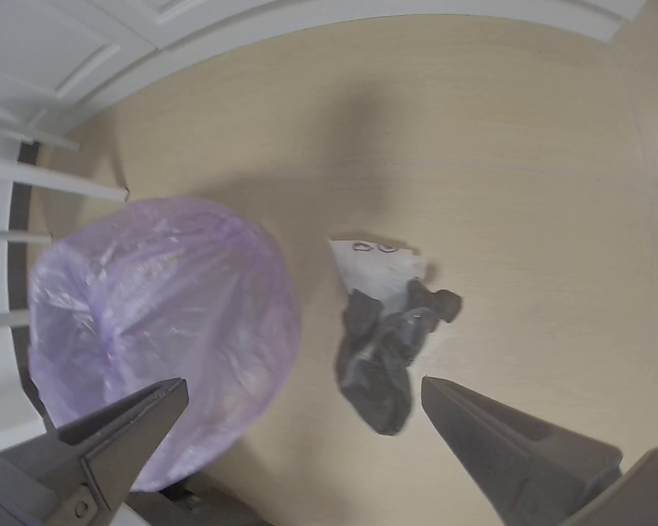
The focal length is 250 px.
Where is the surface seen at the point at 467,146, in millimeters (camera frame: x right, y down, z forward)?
(179, -145, 288)

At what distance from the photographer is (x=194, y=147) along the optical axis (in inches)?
15.31

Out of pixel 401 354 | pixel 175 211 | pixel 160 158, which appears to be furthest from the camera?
pixel 160 158

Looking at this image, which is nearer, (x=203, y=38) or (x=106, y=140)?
(x=203, y=38)

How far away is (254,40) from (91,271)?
463 mm

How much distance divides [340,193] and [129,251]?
0.26m

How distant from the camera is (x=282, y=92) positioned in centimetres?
34.7

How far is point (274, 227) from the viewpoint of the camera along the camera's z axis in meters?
0.35

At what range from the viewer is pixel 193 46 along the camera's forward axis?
1.103 ft

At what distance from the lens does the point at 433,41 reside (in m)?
0.29

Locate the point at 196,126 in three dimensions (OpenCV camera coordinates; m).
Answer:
(-0.236, -0.250, 0.389)

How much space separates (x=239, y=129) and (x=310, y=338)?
1.127 ft

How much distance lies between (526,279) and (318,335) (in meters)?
0.28

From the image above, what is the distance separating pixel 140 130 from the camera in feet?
1.41

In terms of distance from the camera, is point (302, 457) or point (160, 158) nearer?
point (302, 457)

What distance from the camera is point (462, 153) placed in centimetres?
29.1

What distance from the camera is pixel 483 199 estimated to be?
0.940 feet

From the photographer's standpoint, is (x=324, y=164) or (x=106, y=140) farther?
(x=106, y=140)

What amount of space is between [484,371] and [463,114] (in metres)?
0.33

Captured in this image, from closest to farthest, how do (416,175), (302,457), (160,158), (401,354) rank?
(401,354) < (416,175) < (302,457) < (160,158)

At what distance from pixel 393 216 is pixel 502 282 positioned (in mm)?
158

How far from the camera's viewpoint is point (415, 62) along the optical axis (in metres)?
0.30

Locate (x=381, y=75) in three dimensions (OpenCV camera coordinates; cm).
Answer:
(8.1, -26.3, 31.0)
